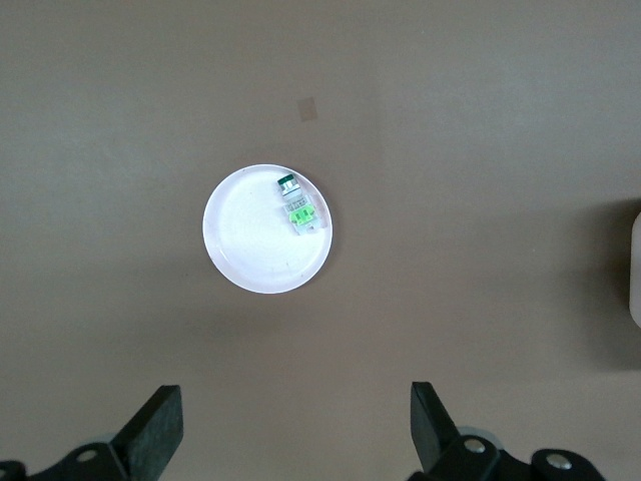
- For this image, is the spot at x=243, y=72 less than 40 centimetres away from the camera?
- no
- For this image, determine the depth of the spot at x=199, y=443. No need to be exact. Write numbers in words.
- sixty-three centimetres
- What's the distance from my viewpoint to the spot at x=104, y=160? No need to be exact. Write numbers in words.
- fifty-six centimetres
